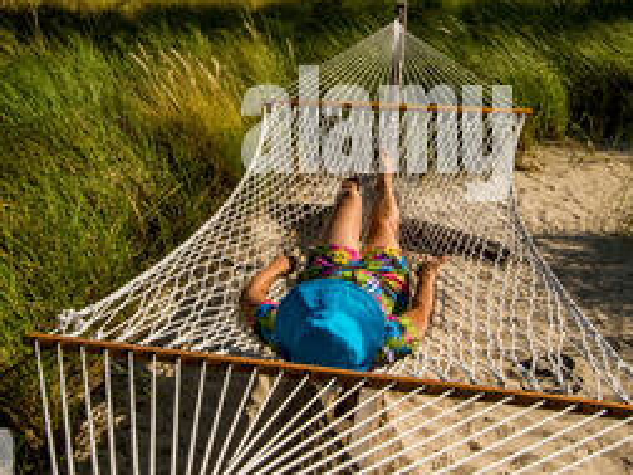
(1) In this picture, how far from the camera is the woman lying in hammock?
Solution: About 6.3 ft.
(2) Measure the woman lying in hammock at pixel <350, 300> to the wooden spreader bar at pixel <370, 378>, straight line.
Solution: Just about 1.5 ft.
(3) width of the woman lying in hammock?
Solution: Best guess: 1.6 ft.
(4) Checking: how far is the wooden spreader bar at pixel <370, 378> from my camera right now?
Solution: I'd say 4.9 ft.
